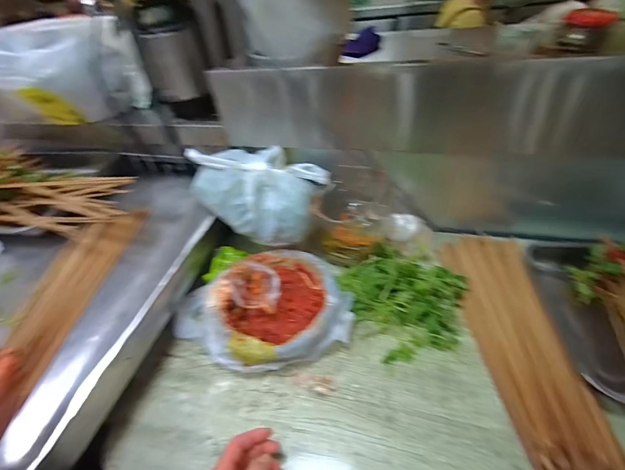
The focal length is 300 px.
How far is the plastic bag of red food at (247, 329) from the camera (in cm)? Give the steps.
Opposite edges: (174, 333), (348, 294)
Actual size ≈ 31.6 cm
Size in pixels = sqrt((348 - 174)^2 + (333 - 294)^2) = 178 px
Distance = focal length * actual size / size in pixels = 300 * 31.6 / 178 = 53.3 cm
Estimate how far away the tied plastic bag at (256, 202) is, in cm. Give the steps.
Opposite edges: (183, 152), (315, 219)
Actual size ≈ 29.3 cm
Size in pixels = sqrt((315 - 183)^2 + (219 - 152)^2) = 148 px
Distance = focal length * actual size / size in pixels = 300 * 29.3 / 148 = 59.4 cm
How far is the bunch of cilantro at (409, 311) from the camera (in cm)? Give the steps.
Opposite edges: (340, 286), (466, 286)
Actual size ≈ 22.9 cm
Size in pixels = 466 - 340 = 126 px
Distance = focal length * actual size / size in pixels = 300 * 22.9 / 126 = 54.5 cm
